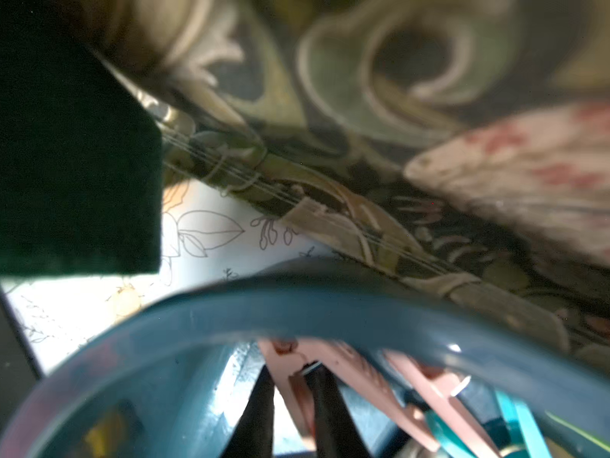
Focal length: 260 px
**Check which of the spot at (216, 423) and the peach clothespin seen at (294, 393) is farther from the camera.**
The spot at (216, 423) is deeper.

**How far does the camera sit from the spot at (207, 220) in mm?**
Roughly 94 mm from the viewpoint.

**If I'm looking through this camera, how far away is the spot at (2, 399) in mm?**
It's 96 mm away.

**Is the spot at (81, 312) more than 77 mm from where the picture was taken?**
yep

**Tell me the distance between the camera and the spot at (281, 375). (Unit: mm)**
Maybe 76 mm.

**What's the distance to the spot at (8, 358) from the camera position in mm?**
The spot at (8, 358) sits about 99 mm away.

